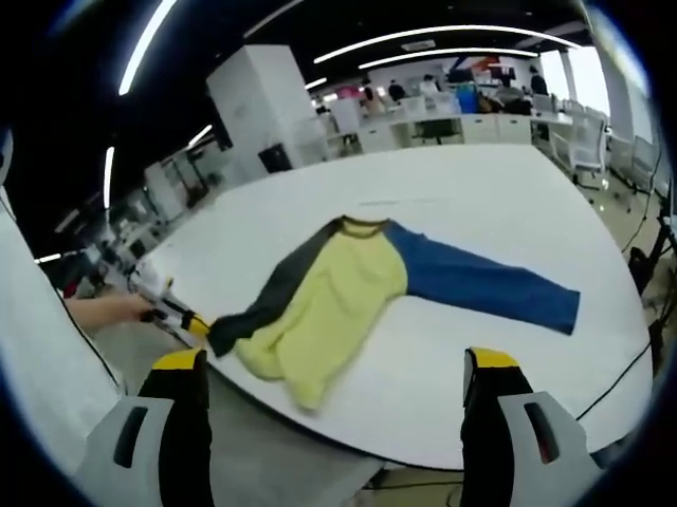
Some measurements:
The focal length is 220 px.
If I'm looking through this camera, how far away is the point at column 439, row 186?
0.608 m.
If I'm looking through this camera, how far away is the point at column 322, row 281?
0.441 m.
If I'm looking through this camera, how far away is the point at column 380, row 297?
0.357 m.
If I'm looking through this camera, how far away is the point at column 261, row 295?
0.448 m.
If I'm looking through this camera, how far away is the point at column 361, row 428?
0.209 m.
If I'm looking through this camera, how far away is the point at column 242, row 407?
0.279 m.
